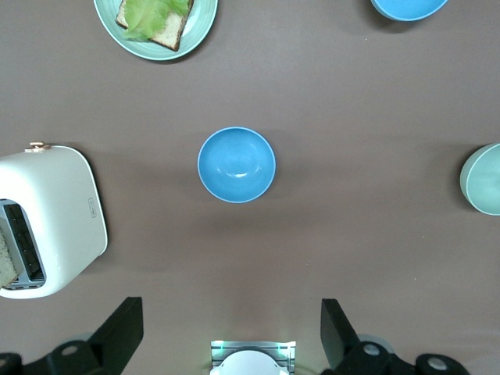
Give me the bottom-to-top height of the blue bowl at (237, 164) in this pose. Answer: ~36 millimeters.
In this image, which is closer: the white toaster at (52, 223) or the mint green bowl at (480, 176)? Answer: The white toaster.
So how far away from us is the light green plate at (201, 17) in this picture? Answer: ~489 millimeters.
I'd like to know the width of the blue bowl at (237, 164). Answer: ~135 millimeters.
